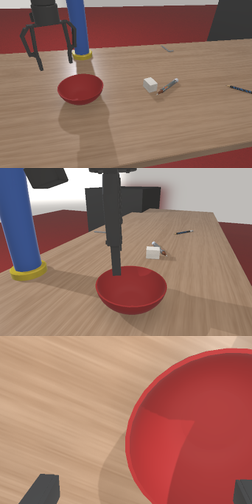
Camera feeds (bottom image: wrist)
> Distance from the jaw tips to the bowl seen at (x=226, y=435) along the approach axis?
Roughly 5 in
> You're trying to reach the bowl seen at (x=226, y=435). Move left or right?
Right
